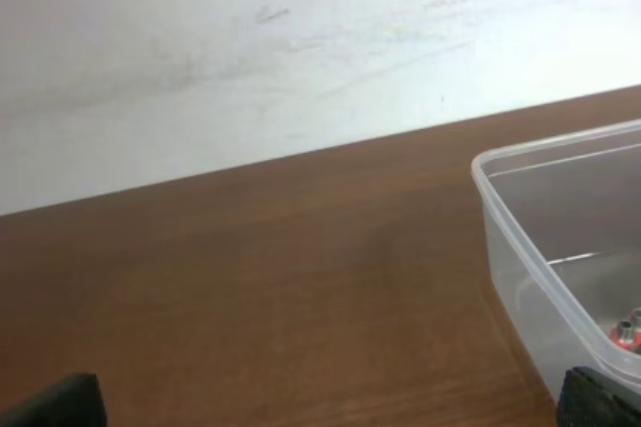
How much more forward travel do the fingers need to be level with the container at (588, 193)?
Looks like 23.8 cm.
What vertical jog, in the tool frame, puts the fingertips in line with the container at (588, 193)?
The gripper should go 5.4 cm down.
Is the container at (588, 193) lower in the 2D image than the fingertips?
No.
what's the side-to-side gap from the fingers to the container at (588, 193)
17.7 cm to the right, more or less.
